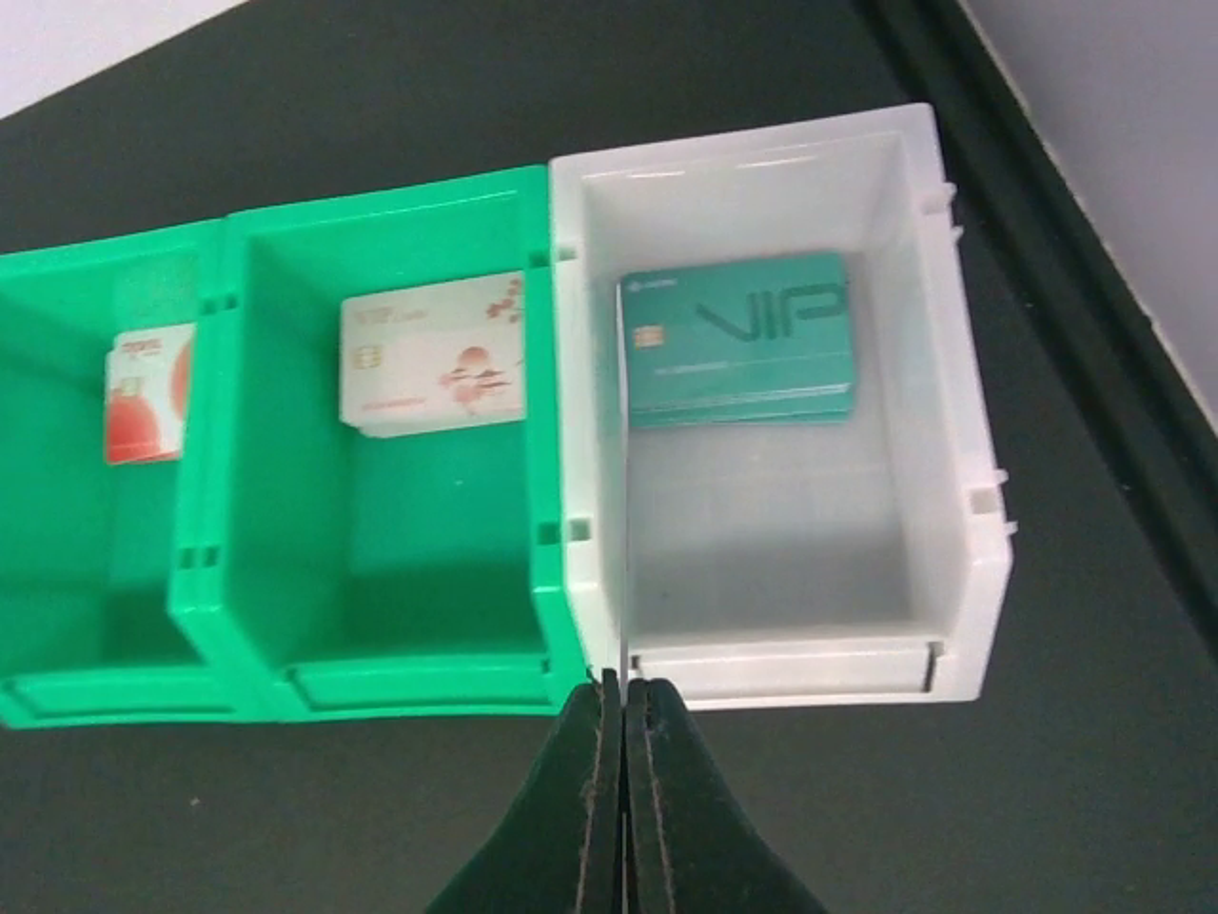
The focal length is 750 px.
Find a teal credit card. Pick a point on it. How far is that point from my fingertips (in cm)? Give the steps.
Where the fingertips would meet: pixel (622, 718), depth ≈ 9.6 cm
Teal credit card: pixel (743, 341), depth ≈ 28.4 cm
Ahead = object depth - fingertip depth = 28.4 - 9.6 = 18.8 cm
Right of the fingertips ≈ 5.1 cm
Down from the fingertips ≈ -7.8 cm
Straight-line distance = √(ahead² + right² + down²) = √(18.8² + 5.1² + (-7.8)²) = 21.0 cm
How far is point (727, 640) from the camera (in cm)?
24.9
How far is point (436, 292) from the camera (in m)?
0.302
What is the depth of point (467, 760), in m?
0.287
